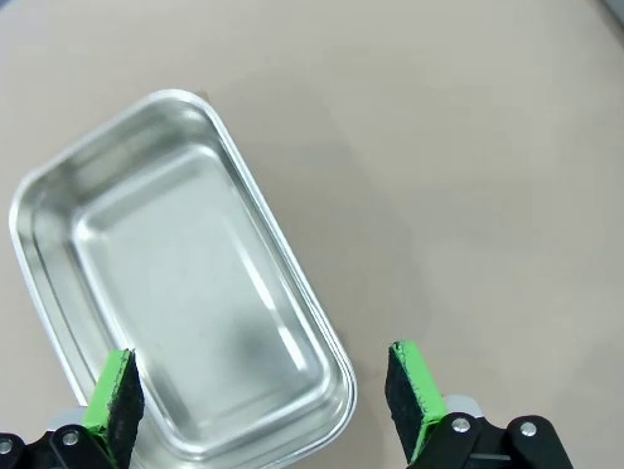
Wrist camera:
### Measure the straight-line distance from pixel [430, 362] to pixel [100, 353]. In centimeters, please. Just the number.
19.2

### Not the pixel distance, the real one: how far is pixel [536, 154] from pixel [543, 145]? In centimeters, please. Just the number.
0.9

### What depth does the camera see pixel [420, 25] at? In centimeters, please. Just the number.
27.2

